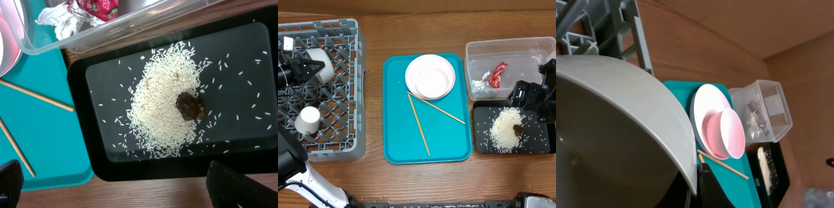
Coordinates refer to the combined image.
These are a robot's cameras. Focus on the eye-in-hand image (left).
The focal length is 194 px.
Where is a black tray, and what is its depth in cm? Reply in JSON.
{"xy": [258, 149], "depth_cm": 25.9}
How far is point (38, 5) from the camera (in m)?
0.286
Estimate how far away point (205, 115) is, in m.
0.269
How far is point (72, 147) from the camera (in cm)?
34.5
